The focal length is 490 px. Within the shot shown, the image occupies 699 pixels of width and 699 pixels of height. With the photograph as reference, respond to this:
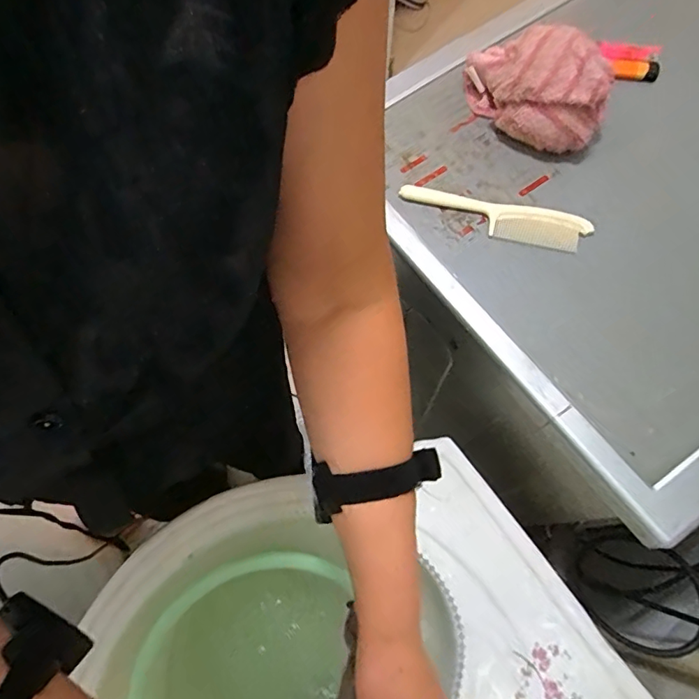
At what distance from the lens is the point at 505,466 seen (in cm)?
59.4

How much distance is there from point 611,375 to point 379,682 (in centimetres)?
32.8

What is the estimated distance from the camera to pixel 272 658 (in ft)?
1.72

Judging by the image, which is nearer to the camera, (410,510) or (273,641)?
(410,510)

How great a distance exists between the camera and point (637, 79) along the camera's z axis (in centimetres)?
57.6

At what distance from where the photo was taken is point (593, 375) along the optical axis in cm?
47.0

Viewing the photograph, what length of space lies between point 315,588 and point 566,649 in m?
0.25

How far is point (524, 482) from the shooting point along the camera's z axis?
575mm

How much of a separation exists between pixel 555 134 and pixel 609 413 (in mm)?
292

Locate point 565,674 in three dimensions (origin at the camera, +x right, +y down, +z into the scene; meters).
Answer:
(0.204, 0.307, 0.487)

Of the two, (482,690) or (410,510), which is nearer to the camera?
(410,510)

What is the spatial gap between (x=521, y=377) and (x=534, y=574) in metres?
0.21

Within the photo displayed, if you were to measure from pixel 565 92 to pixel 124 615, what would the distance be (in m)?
0.69

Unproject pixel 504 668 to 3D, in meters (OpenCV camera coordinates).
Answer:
(0.149, 0.307, 0.493)

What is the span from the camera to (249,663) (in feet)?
1.71

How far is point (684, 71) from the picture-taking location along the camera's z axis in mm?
748

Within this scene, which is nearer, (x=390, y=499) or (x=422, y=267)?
(x=390, y=499)

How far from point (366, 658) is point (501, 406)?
0.28 metres

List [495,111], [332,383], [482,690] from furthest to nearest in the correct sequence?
[495,111] > [482,690] > [332,383]

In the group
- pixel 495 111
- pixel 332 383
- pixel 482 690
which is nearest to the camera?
pixel 332 383

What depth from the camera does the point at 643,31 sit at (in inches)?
30.30

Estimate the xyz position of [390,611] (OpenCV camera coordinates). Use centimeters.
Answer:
(2.6, 17.0, 32.7)

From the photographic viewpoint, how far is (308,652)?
52.8 centimetres
